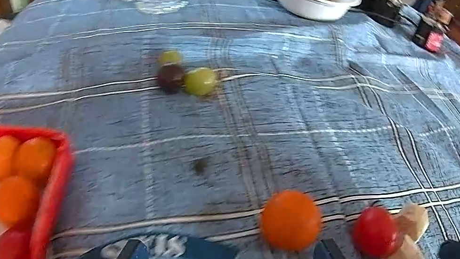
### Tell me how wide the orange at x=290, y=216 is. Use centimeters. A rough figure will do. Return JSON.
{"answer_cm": 4}

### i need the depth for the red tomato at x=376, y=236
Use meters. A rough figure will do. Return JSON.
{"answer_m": 0.16}

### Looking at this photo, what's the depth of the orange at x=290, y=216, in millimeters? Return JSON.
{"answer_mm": 159}

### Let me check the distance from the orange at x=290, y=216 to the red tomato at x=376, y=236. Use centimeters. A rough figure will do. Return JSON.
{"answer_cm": 6}

